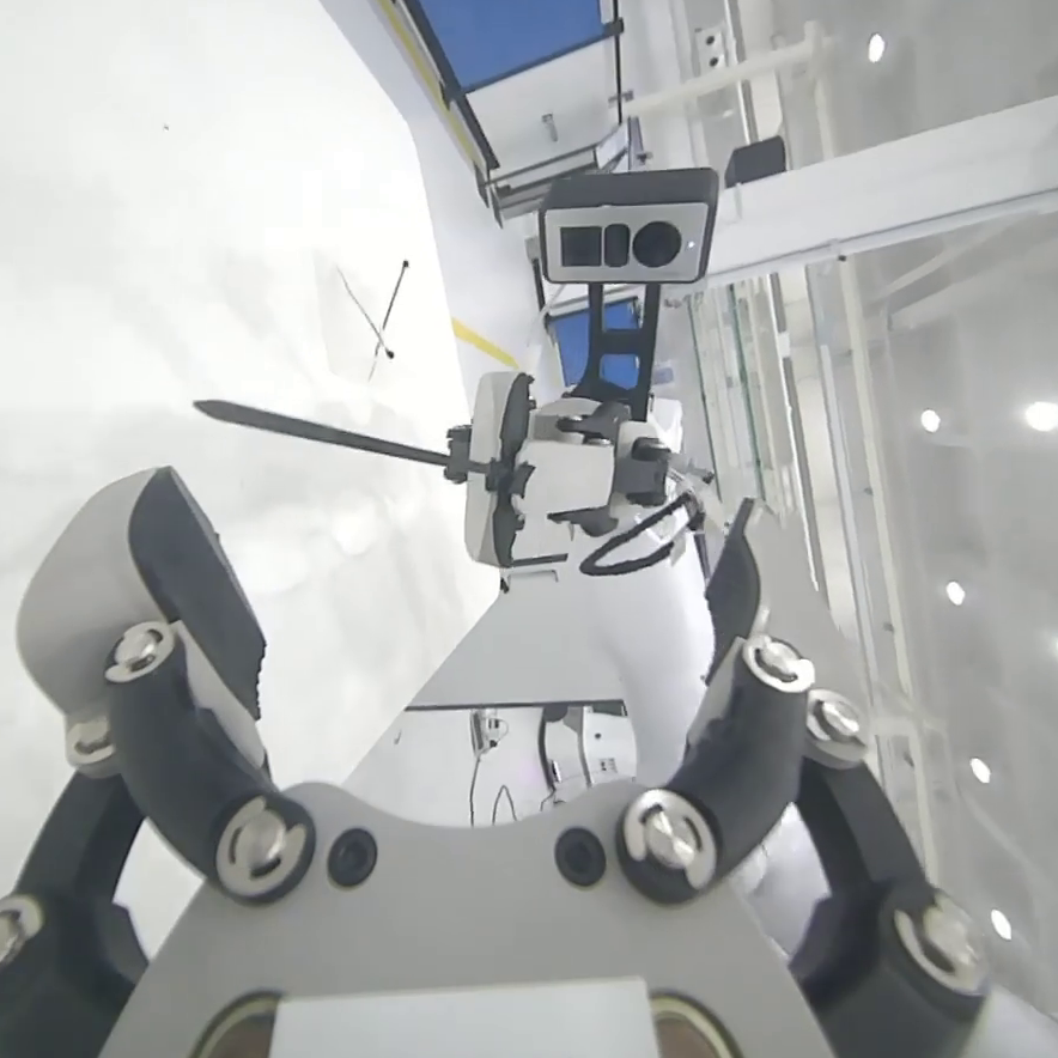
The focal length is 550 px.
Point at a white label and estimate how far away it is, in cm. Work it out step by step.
Pixel: (557, 1023)
Edge pixels: (275, 1024), (651, 1024)
Size in the image = 651 - 275 = 376 px
Actual size: about 3.3 cm
Distance from the camera = focal length * actual size / size in the image = 550 * 3.3 / 376 = 4.8 cm
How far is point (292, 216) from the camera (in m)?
0.382
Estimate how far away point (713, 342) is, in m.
4.215
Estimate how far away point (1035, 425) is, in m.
2.714
